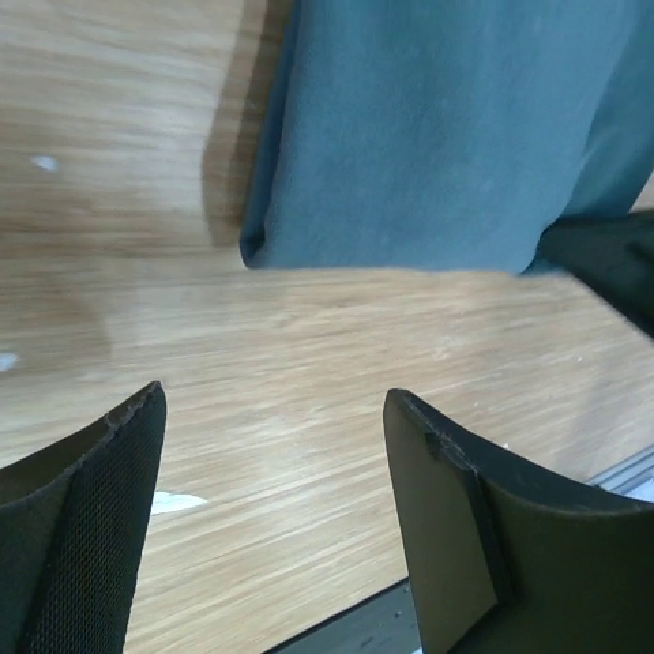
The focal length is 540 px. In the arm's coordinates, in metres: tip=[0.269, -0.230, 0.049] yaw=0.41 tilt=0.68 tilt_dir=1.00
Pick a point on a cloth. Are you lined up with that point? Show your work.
Cloth: at (435, 128)
Spot straight below the gripper: (210, 335)
Error right in the picture ≈ 0.076 m
Error up in the picture ≈ 0.062 m
Picture right, in the arm's axes = (cos(yaw), sin(yaw)) = (cos(0.41), sin(0.41)) = (0.917, 0.399)
Picture up, in the arm's axes = (-sin(yaw), cos(yaw)) = (-0.399, 0.917)
Move = error right * picture right + error up * picture up = 0.076 * (0.917, 0.399) + 0.062 * (-0.399, 0.917) = (0.045, 0.087) m
Goal = tip + move = (0.269, -0.230) + (0.045, 0.087) = (0.314, -0.143) m
Distance to move = sqrt(0.045^2 + 0.087^2) = 0.098 m
Lined up (within 0.02 m)? 0.098 >= 0.02, so no
